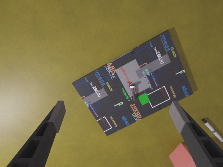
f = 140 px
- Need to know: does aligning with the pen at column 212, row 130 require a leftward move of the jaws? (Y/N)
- N.
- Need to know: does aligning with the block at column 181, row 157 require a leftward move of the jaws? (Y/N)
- N.
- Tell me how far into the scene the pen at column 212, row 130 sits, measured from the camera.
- Approximately 346 mm.
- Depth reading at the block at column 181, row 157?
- Approximately 338 mm.
